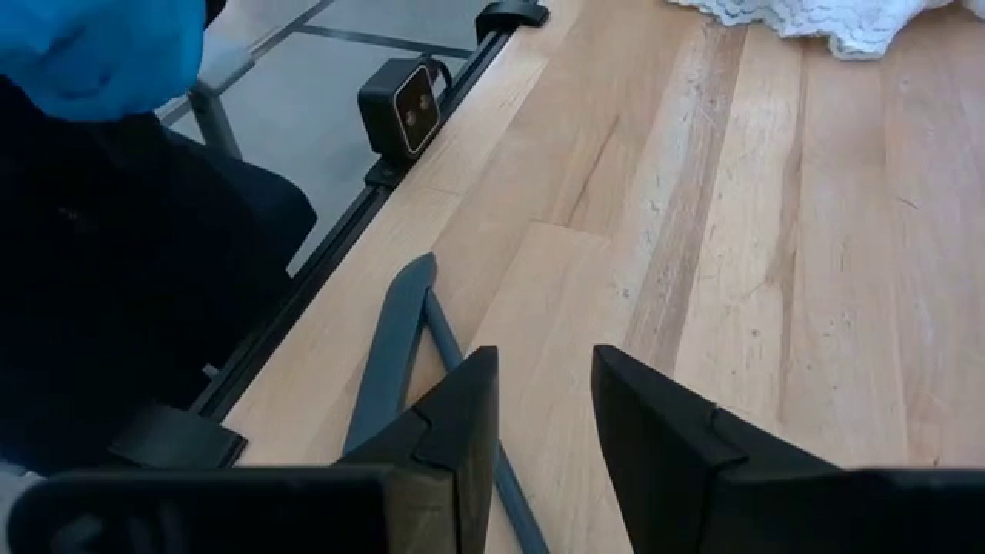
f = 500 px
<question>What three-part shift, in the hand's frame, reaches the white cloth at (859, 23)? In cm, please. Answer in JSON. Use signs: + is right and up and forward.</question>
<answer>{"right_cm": 25.9, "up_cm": 10.5, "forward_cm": 31.3}</answer>
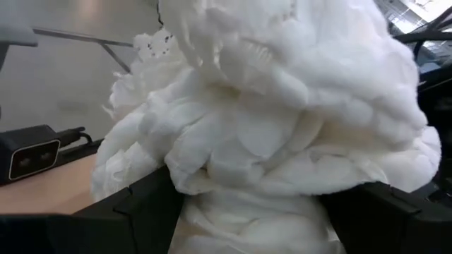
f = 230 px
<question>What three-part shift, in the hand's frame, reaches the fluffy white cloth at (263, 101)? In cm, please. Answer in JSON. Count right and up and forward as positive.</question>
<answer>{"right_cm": 0.1, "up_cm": 3.9, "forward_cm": -2.7}</answer>
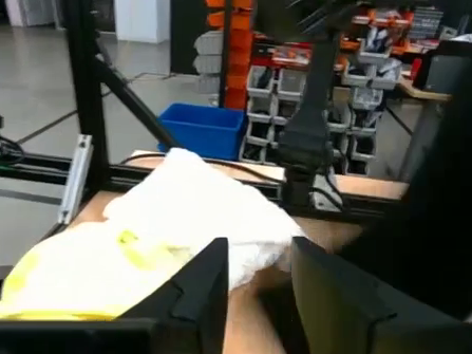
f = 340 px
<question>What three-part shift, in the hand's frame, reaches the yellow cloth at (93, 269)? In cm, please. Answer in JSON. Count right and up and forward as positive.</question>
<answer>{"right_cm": -15.5, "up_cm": -15.5, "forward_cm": 22.2}</answer>
